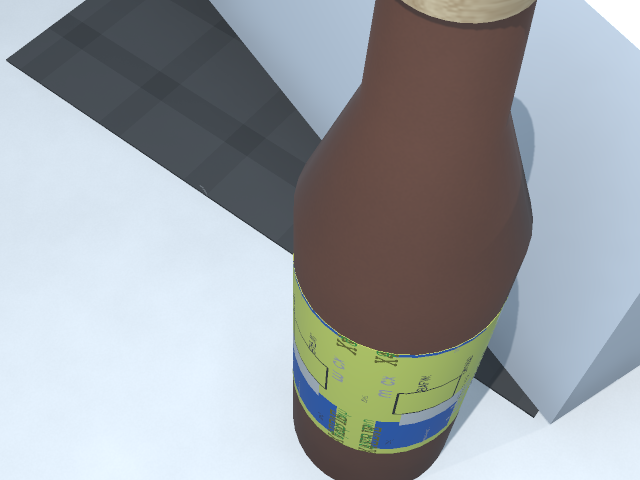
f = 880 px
1. What's the range from the camera to the spot at (296, 378)?
A. 29 centimetres B. 59 centimetres C. 14 centimetres D. 7 centimetres
A.
2. How far is the spot at (450, 388) from the spot at (515, 329)?
A. 31 centimetres B. 16 centimetres C. 8 centimetres
C.
3. In this picture, how far from the camera is the spot at (496, 1)?
A. 25 centimetres B. 15 centimetres
B.
4. the spot at (177, 189) vs the spot at (401, 301), which is further away
A. the spot at (401, 301) B. the spot at (177, 189)
B.
5. Less than 50 centimetres between the lens and the spot at (450, 388)?
A. Yes B. No
A.
